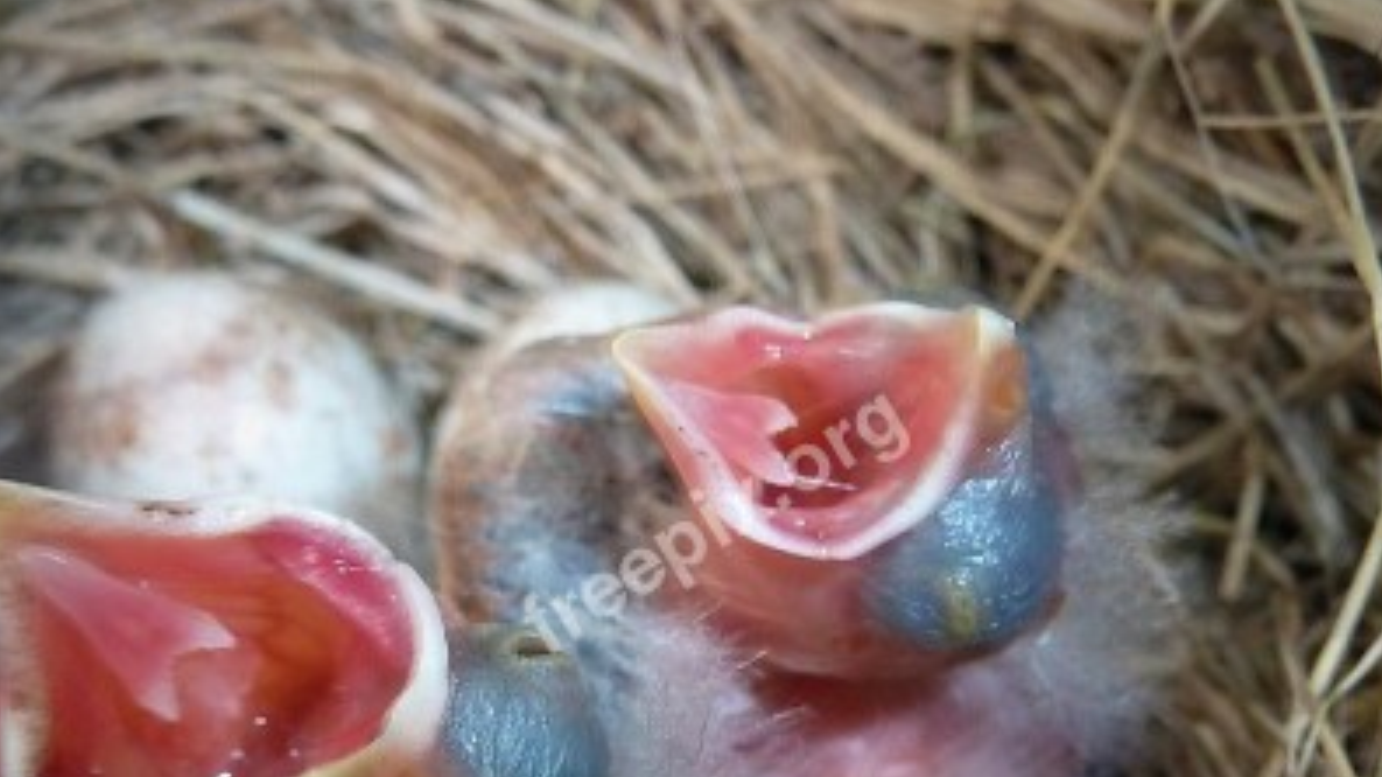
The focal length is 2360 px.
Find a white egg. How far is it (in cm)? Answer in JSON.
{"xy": [232, 404], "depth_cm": 10.1}
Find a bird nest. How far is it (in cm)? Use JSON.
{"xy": [1366, 750], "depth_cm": 10.0}
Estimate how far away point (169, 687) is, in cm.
8.3
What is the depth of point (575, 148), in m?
0.116
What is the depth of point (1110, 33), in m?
0.111
